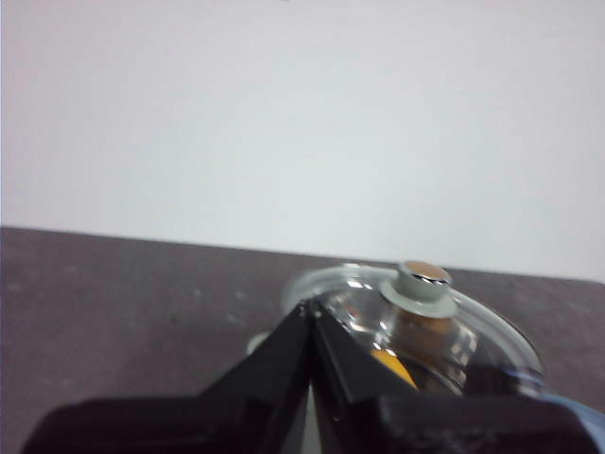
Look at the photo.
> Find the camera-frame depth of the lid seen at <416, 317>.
The lid seen at <416, 317> sits about 0.360m away.
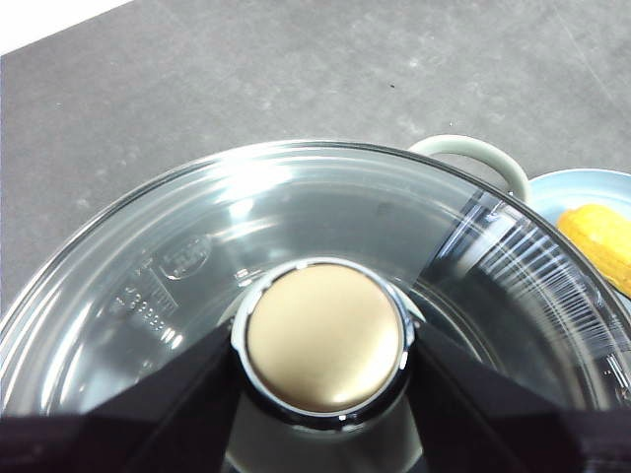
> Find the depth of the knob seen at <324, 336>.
The knob seen at <324, 336> sits about 0.099m away.
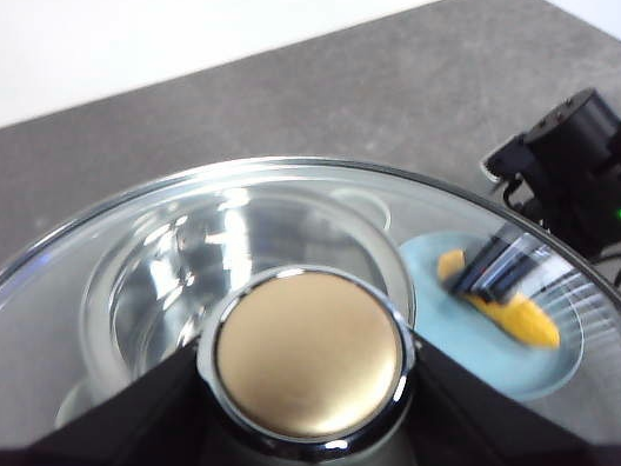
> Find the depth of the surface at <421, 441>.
The surface at <421, 441> sits about 0.109m away.
